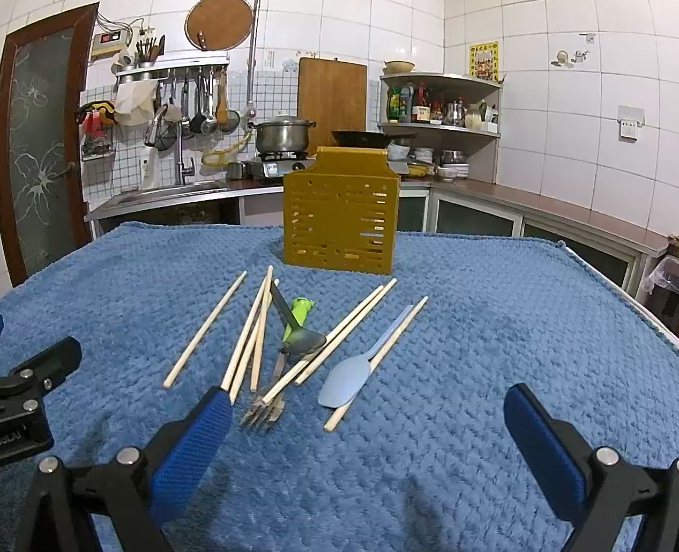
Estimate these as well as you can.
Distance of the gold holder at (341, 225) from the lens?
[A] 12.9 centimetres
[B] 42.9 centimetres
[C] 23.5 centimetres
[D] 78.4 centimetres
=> B
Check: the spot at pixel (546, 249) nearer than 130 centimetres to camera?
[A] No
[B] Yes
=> B
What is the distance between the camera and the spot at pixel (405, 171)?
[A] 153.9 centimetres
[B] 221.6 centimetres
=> A
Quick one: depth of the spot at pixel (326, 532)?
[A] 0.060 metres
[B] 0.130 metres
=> B
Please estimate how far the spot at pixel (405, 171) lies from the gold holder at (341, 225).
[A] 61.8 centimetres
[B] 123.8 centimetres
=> B
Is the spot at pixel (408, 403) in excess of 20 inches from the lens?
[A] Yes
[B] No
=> B
